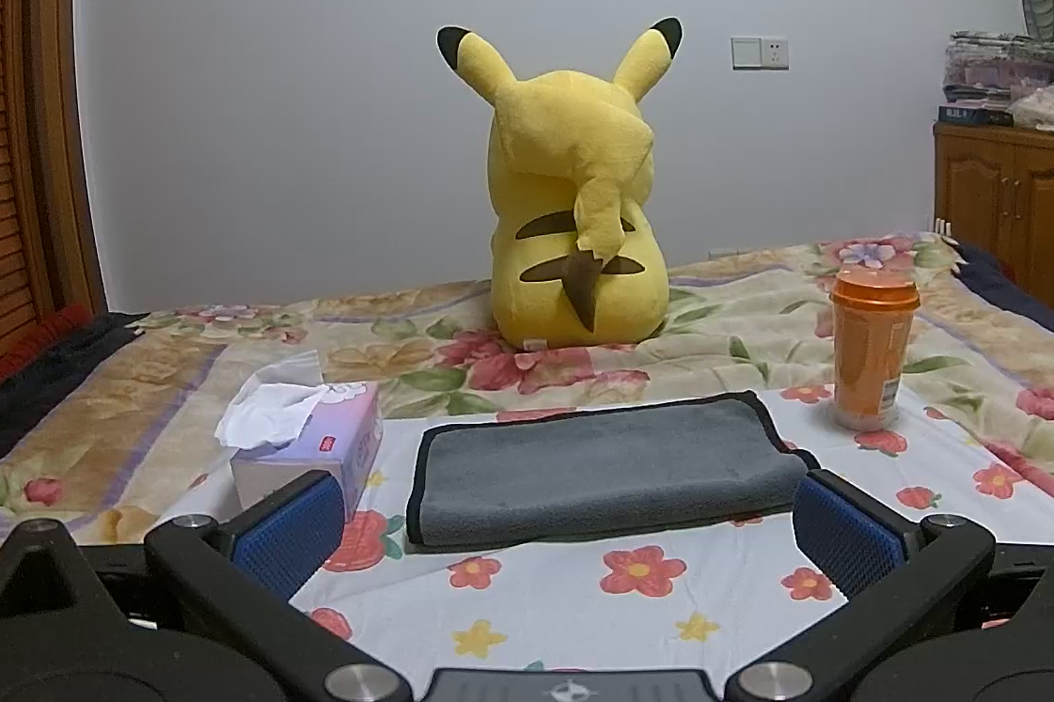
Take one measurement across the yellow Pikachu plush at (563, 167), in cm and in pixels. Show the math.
Real span ≈ 34.5 cm
Endpoints: (560, 71), (571, 344)
Span in pixels = √((571 - 560)² + (344 - 71)²) = 273 px
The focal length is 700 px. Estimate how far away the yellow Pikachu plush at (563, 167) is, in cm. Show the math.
Distance from the camera = focal length × real span / span in pixels = 700 × 34.5 / 273 = 88.5 cm
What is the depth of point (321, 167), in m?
1.761
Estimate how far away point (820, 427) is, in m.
0.602
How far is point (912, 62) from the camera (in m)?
1.838
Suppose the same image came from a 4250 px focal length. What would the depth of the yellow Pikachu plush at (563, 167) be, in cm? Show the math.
Distance from the camera = focal length × real span / span in pixels = 4250 × 34.5 / 273 = 537.1 cm
